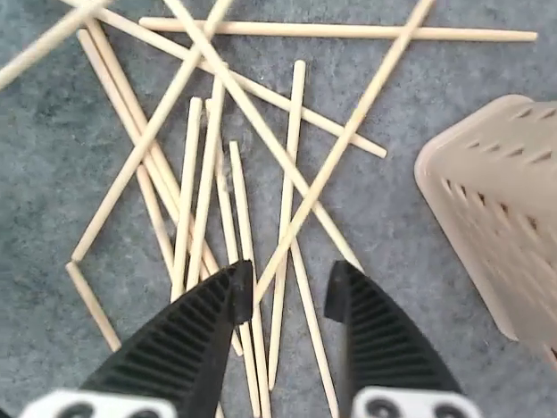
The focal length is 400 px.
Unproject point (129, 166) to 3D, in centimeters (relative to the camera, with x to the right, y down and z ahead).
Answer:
(-7.8, -2.2, 21.5)

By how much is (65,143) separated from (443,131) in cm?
20.2

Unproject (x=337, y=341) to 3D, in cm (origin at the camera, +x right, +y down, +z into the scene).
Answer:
(3.7, 8.2, 24.9)

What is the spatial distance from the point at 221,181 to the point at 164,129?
0.040 metres

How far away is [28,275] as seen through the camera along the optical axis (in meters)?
0.233

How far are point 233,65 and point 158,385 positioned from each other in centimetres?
16.9

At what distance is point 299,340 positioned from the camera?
248mm

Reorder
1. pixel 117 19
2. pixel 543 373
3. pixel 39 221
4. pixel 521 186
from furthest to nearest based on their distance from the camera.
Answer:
pixel 543 373
pixel 39 221
pixel 117 19
pixel 521 186

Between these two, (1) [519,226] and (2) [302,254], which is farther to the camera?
(2) [302,254]

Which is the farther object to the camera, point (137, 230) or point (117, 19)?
point (137, 230)

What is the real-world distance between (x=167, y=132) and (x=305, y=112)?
74 mm

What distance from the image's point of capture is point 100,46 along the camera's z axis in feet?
0.654

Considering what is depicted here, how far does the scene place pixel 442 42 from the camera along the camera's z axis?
213mm

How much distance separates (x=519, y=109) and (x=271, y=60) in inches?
4.96

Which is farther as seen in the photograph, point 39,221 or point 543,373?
point 543,373

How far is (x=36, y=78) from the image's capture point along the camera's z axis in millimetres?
206

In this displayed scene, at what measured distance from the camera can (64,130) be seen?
212mm

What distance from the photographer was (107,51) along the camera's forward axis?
200 mm

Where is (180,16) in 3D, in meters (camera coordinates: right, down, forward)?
(-0.048, -0.094, 0.198)

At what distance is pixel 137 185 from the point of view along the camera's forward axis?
0.220m

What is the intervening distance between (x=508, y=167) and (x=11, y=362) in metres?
0.287

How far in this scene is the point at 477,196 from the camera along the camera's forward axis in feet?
0.545

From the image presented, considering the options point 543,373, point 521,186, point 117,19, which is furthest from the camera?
point 543,373
